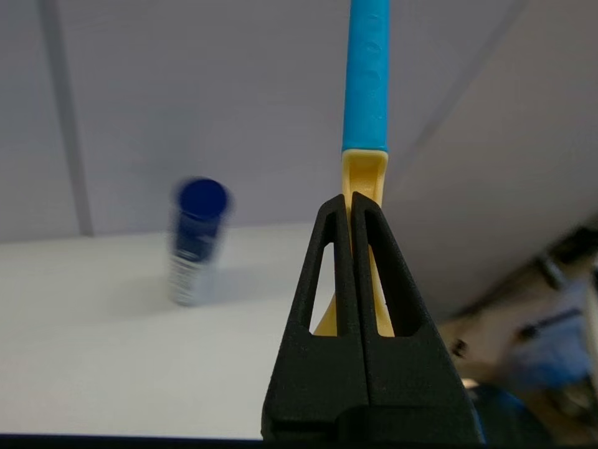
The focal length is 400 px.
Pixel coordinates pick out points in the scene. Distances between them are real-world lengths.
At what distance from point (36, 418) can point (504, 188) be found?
2.267 feet

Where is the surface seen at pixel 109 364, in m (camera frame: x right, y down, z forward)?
(-0.203, 0.151, 0.436)

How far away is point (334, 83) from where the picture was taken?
0.422m

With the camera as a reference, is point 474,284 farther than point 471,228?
Yes

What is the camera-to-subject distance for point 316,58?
39.0 centimetres

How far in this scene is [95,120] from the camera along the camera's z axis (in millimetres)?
382

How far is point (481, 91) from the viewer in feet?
1.573

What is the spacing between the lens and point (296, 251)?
0.598 metres

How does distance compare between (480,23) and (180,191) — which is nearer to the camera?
(180,191)

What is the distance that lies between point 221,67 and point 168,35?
53 millimetres

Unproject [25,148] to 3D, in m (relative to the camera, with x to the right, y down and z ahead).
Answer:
(-0.260, -0.073, 0.387)

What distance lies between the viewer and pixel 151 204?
0.498 m

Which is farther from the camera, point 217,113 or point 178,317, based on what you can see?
point 178,317

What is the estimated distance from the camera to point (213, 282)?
530mm

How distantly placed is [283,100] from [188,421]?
35.1cm

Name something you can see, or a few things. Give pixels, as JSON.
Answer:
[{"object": "spoon", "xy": [366, 82]}]

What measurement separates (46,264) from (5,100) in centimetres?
21.3

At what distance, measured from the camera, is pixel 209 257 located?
410mm
